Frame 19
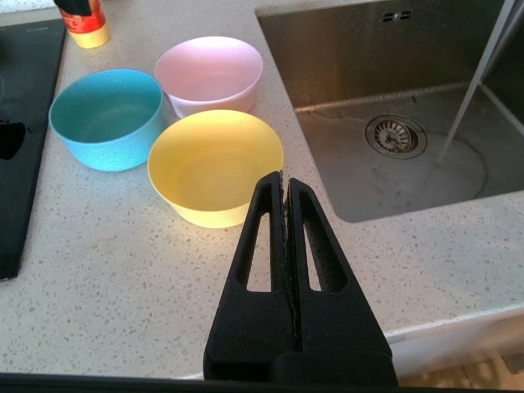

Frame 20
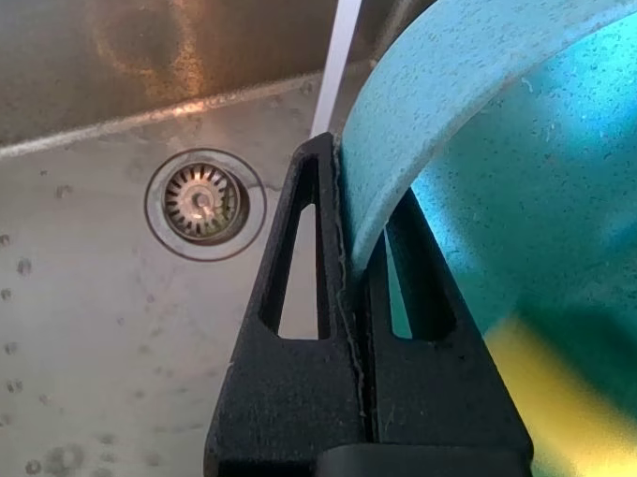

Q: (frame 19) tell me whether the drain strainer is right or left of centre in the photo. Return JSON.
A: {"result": "right"}
